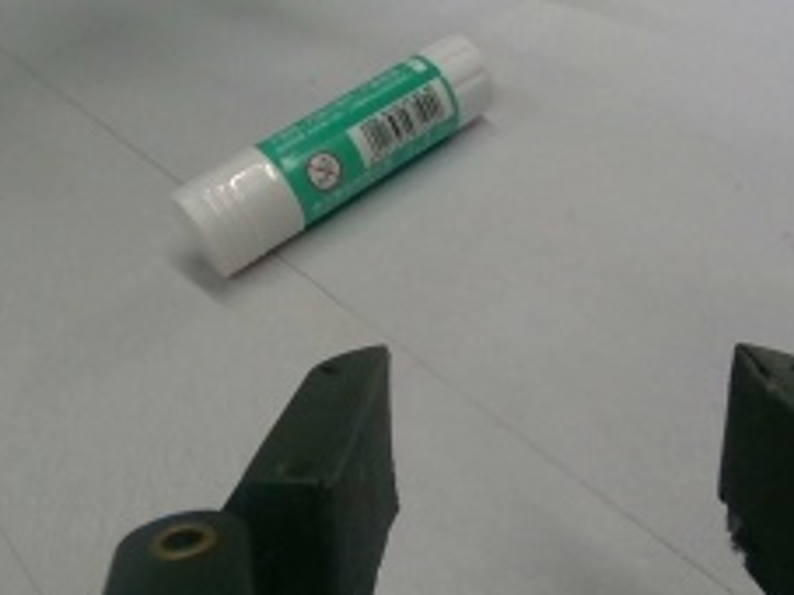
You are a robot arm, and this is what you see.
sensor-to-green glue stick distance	7.7 inches
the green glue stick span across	0.9 inches
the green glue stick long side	3.7 inches
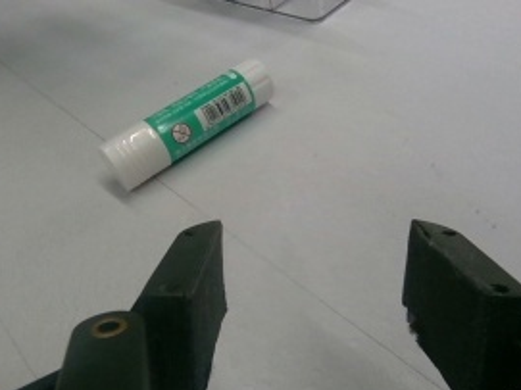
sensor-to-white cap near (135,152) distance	7.7 inches
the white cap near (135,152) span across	1.0 inches
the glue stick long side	3.7 inches
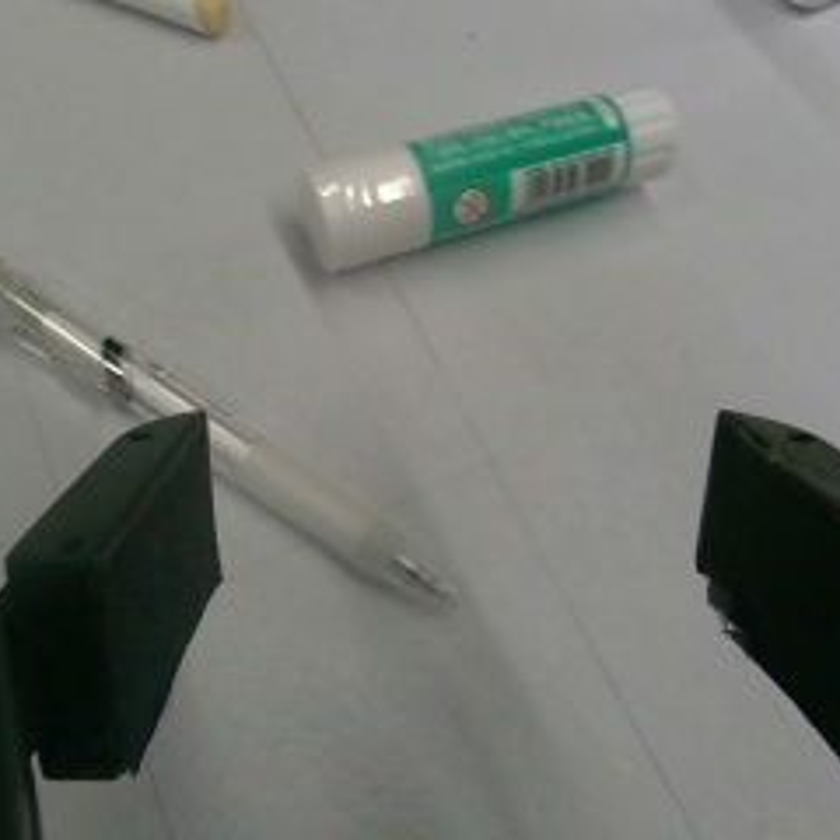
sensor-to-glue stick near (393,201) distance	7.0 inches
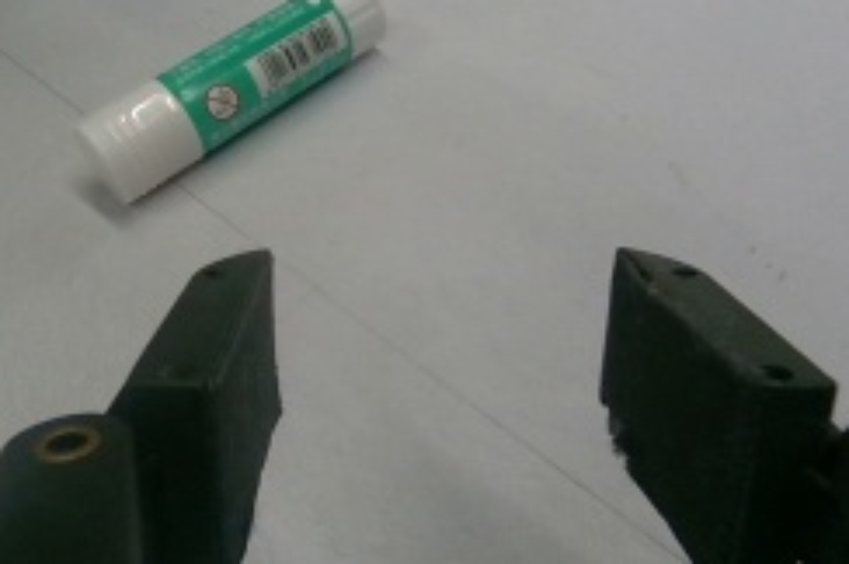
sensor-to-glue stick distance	7.9 inches
